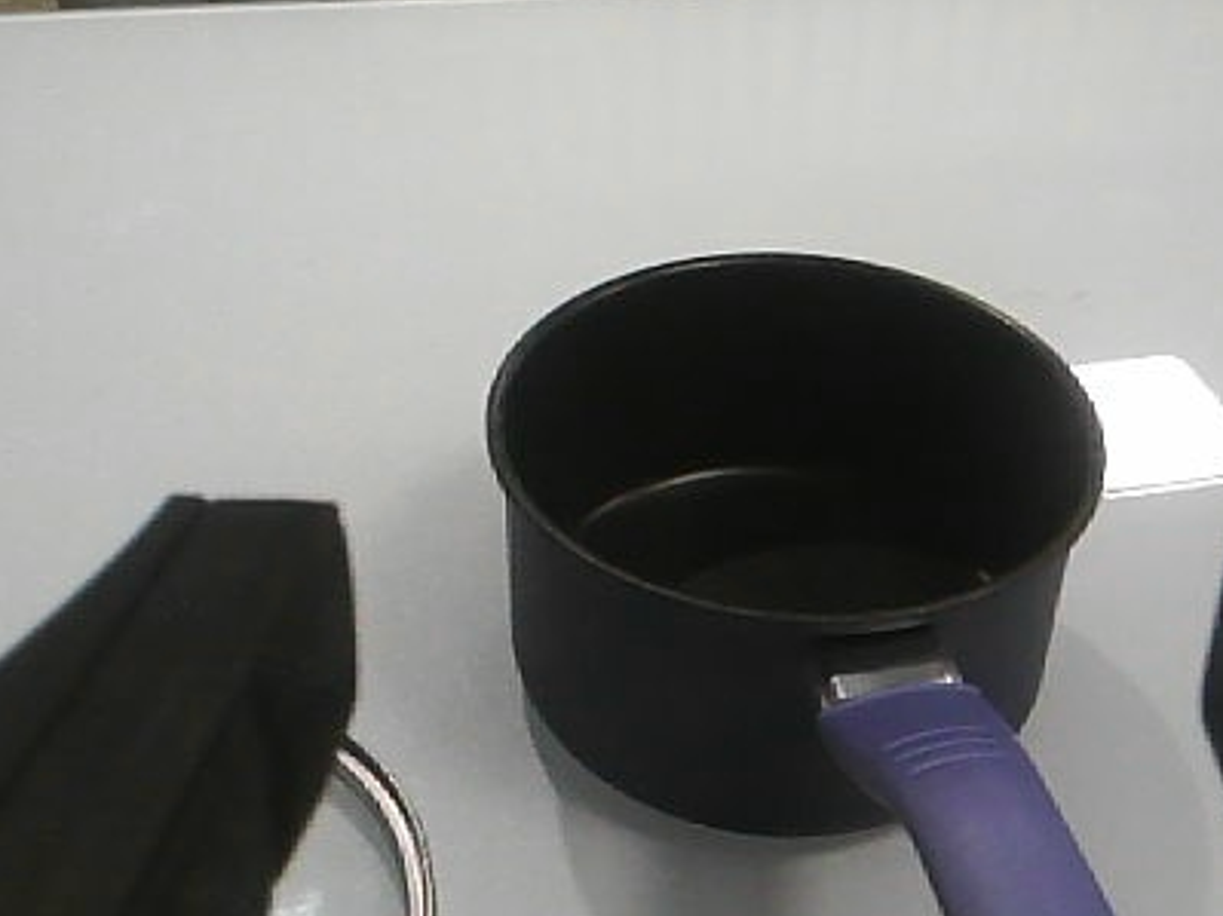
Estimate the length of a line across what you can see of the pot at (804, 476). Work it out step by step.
True span ≈ 13.7 cm
Opposite edges: (541, 714), (1045, 646)
Span in the image = √((1045 − 541)² + (714 − 646)²) = 509 px
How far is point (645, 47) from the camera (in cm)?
85.4
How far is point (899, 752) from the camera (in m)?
0.31
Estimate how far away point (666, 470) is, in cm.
50.6
